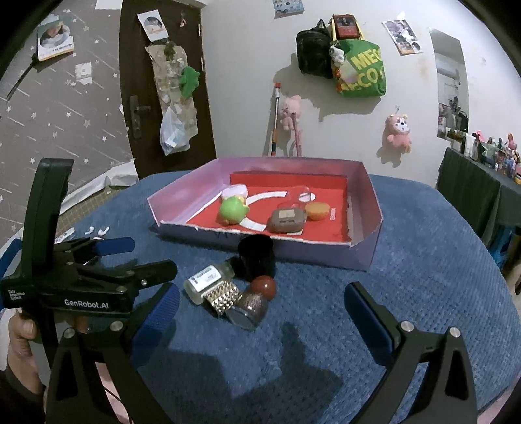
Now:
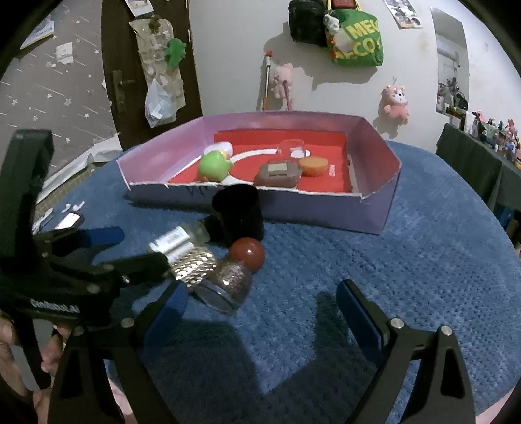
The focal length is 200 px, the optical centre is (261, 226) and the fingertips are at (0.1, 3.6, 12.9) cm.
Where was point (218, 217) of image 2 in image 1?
[242, 259]
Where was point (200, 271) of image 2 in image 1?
[228, 299]
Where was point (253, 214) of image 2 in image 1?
[269, 259]
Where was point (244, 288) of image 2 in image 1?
[262, 311]
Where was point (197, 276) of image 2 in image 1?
[226, 303]
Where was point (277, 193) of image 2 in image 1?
[287, 242]
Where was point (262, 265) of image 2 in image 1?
[274, 295]
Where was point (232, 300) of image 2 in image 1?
[255, 320]
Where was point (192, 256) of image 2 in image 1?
[222, 289]
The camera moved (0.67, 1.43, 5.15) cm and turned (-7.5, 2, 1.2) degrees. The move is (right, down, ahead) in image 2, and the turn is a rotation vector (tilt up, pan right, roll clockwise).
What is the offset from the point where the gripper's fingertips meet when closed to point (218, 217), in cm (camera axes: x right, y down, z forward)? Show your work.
Match in image 1: (242, 259)
Lens distortion: small
Corrected for the turn = (242, 259) rotated by (7.5, -2, -1.2) degrees = (236, 233)
Shift in x = 236 − 218 = 18 px
Pixels from centre = 236 − 261 = -25 px
Depth = (focal length × move right − pixels from centre × move ahead) / shift = (200 × 0.67 − (-25) × 5.15) / 18 = (134 − (-128.75)) / 18 = 262.75 / 18 = 14.6 cm
Right of the camera = (x − centre x) × depth / focal length = (218 − 261) × 14.6 / 200 = -3.1 cm
Down from the camera = (y − centre y) × depth / focal length = (217 − 226) × 14.6 / 200 = -0.7 cm
Offset = (right, down, depth) − fingertips = (-3.1, -0.7, 14.6) − (0.1, 3.6, 12.9) = (-3.2, -4.3, 1.7) cm
If I closed now, would that point be between the fingertips? no
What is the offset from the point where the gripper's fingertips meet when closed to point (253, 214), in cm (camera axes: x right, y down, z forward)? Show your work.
Match in image 1: (269, 259)
Lens distortion: small
Corrected for the turn = (269, 259) rotated by (7.5, -2, -1.2) degrees = (262, 232)
Shift in y = 232 − 214 = 18 px
Pixels from centre = 232 − 226 = 6 px
Depth = (focal length × move down − pixels from centre × move ahead) / shift = (200 × 1.43 − 6 × 5.15) / 18 = (286 − 30.9) / 18 = 255.1 / 18 = 14.2 cm
Right of the camera = (x − centre x) × depth / focal length = (253 − 261) × 14.2 / 200 = -0.6 cm
Down from the camera = (y − centre y) × depth / focal length = (214 − 226) × 14.2 / 200 = -0.9 cm
Offset = (right, down, depth) − fingertips = (-0.6, -0.9, 14.2) − (0.1, 3.6, 12.9) = (-0.7, -4.5, 1.3) cm
If I closed now, would that point be between the fingertips? no
